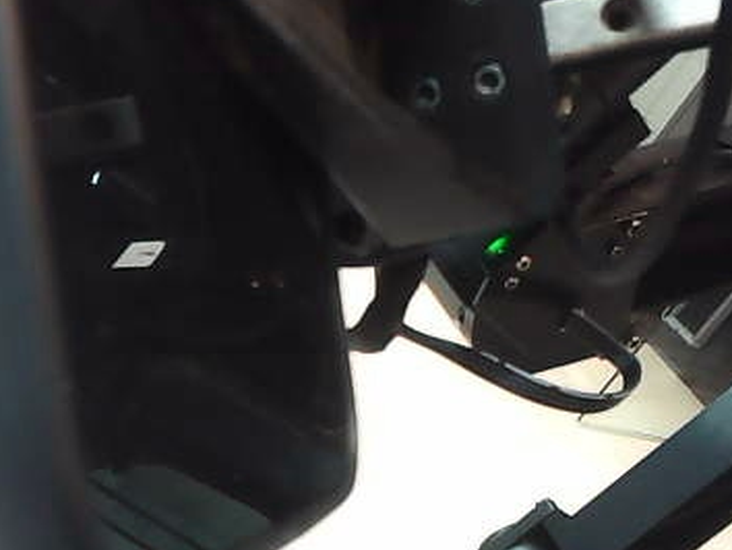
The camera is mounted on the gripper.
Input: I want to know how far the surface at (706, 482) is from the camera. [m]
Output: 0.435 metres
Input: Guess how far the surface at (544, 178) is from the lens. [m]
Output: 0.144 metres
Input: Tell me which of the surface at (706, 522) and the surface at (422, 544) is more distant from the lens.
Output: the surface at (422, 544)
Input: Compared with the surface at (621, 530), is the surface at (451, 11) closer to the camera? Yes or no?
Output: yes
